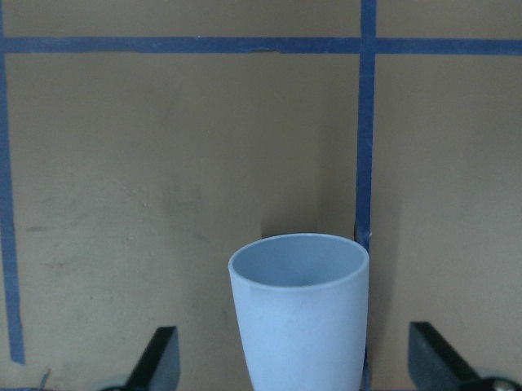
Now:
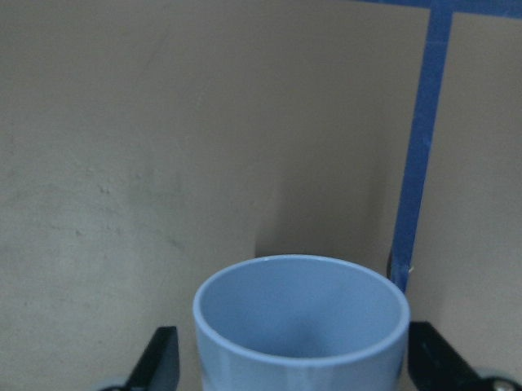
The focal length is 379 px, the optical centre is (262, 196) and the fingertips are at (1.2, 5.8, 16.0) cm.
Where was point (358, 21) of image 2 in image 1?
[311, 67]
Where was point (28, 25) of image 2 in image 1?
[76, 94]
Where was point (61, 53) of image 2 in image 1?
[103, 111]
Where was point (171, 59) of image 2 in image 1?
[184, 106]
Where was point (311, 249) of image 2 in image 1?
[300, 228]
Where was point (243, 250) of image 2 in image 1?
[251, 235]
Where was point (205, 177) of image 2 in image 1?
[218, 187]
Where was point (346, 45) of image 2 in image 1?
[304, 84]
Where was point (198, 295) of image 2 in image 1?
[230, 262]
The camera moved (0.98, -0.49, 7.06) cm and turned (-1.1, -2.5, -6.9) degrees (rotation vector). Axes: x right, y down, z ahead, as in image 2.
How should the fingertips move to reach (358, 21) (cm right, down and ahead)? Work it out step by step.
Match in image 1: (311, 67)
Lens distortion: small
With the camera's turn undone = (311, 67) rotated by (1.1, 2.5, 6.9) degrees = (344, 66)
Parallax in y = 66 - 21 = 45 px
Pixels from centre = 66 - 196 = -130 px
Depth = (focal length * move down - pixels from centre * move ahead) / parallax = (379 * (-0.49) - (-130) * 7.06) / 45 = (-185.71 - (-917.8)) / 45 = 732.09 / 45 = 16.3 cm
Right of the camera = (x - centre x) * depth / focal length = (358 - 262) * 16.3 / 379 = 4.1 cm
Down from the camera = (y - centre y) * depth / focal length = (21 - 196) * 16.3 / 379 = -7.5 cm
From the fingertips = (right, down, depth) - fingertips = (4.1, -7.5, 16.3) - (1.2, 5.8, 16.0) = (2.9, -13.3, 0.3) cm
Between the fingers? no
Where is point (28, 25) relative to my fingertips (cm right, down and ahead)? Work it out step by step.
Match in image 1: (76, 94)
Lens distortion: small
With the camera's turn undone = (76, 94) rotated by (1.1, 2.5, 6.9) degrees = (109, 68)
Parallax in x = 109 - 28 = 81 px
Pixels from centre = 109 - 262 = -153 px
Depth = (focal length * move right - pixels from centre * move ahead) / parallax = (379 * 0.98 - (-153) * 7.06) / 81 = (371.42 - (-1080.18)) / 81 = 1451.6 / 81 = 17.9 cm
Right of the camera = (x - centre x) * depth / focal length = (28 - 262) * 17.9 / 379 = -11.1 cm
Down from the camera = (y - centre y) * depth / focal length = (25 - 196) * 17.9 / 379 = -8.1 cm
From the fingertips = (right, down, depth) - fingertips = (-11.1, -8.1, 17.9) - (1.2, 5.8, 16.0) = (-12.3, -13.9, 1.9) cm
Between the fingers? no
